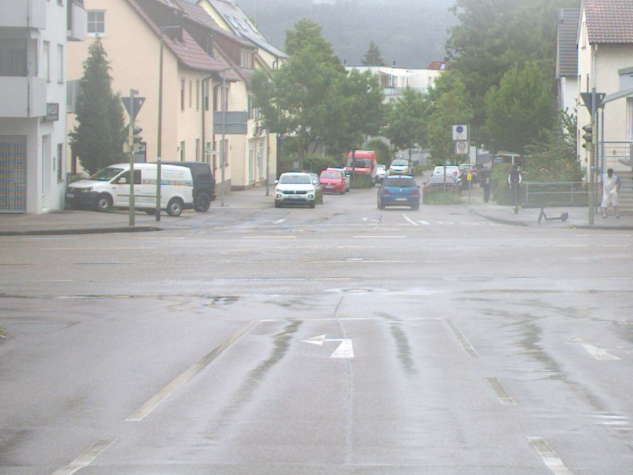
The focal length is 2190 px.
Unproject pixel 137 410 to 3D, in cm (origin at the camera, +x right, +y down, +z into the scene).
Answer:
(-143, 137, 1755)

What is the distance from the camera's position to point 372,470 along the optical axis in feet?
43.5

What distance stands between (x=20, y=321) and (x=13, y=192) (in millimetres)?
40039

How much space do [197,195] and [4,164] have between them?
994 cm

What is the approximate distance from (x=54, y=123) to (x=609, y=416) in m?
55.6

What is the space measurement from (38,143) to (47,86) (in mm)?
4199

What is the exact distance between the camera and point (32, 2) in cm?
6744

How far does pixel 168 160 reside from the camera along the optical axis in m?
79.0

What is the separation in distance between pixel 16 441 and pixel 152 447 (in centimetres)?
104

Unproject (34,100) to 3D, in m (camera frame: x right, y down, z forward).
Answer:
(-8.63, -4.15, 67.64)

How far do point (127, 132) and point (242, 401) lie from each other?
6303 centimetres

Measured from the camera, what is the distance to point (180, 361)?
23.2 meters

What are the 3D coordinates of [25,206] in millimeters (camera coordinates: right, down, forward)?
(-9386, -996, 71250)

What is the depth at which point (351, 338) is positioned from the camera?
26705 millimetres

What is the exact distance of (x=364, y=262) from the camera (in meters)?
49.4

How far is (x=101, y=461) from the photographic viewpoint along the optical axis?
1351cm

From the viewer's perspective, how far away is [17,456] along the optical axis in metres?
14.2

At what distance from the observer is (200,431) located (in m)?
15.8
